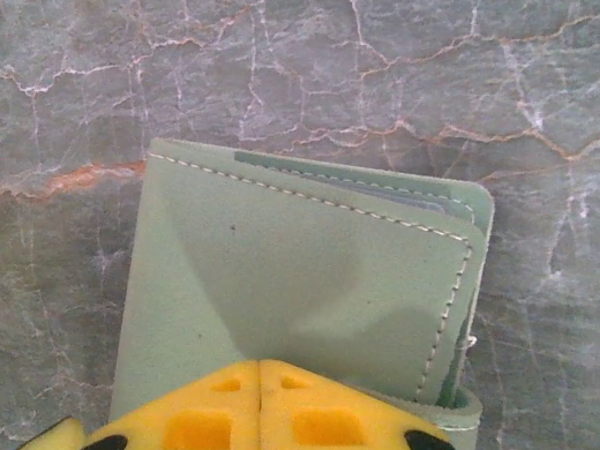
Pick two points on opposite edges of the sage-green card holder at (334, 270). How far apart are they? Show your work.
Real size ~ 7.6 cm
Edges: (129, 277), (470, 318)
Size in the image = sqrt((470 - 129)**2 + (318 - 277)**2) = 343 px
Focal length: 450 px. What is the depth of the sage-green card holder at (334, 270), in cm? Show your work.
Depth = focal length * real size / size in the image = 450 * 7.6 / 343 = 10.0 cm
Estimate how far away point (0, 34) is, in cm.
14.0
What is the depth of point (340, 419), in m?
0.071
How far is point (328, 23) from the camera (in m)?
0.103
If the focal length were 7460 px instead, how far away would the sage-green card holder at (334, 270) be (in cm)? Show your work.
Depth = focal length * real size / size in the image = 7460 * 7.6 / 343 = 165.3 cm
